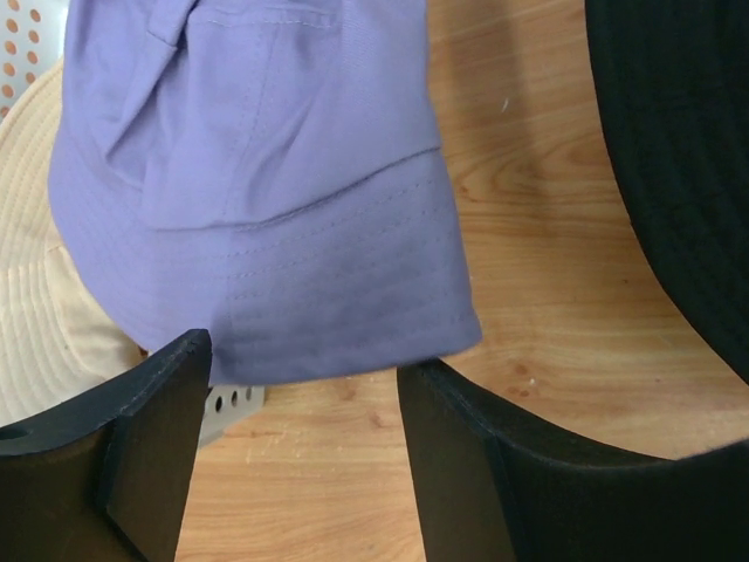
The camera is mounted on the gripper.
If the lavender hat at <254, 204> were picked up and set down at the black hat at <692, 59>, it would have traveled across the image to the right.
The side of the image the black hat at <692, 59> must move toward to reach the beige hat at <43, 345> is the left.
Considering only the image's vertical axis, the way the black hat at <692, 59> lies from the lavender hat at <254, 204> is up.
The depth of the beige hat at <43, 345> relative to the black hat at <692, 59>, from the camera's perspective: farther.
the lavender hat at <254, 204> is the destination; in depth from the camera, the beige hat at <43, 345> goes closer
